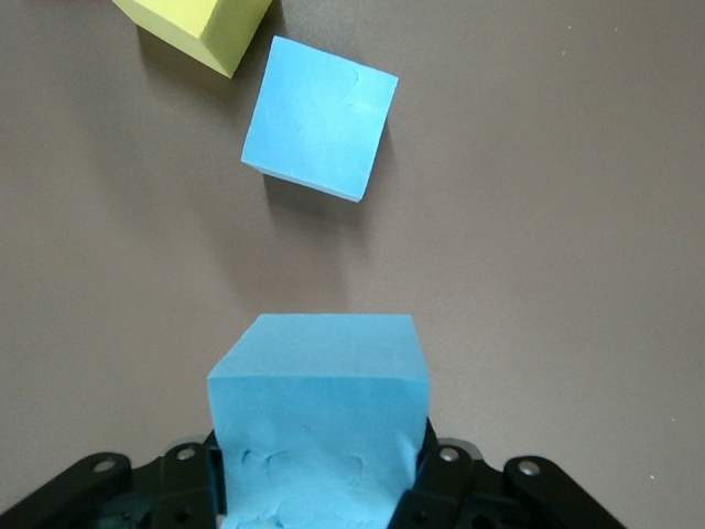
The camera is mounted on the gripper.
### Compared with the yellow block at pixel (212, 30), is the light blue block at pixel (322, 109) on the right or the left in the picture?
right

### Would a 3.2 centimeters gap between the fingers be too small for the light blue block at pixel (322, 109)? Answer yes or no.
yes

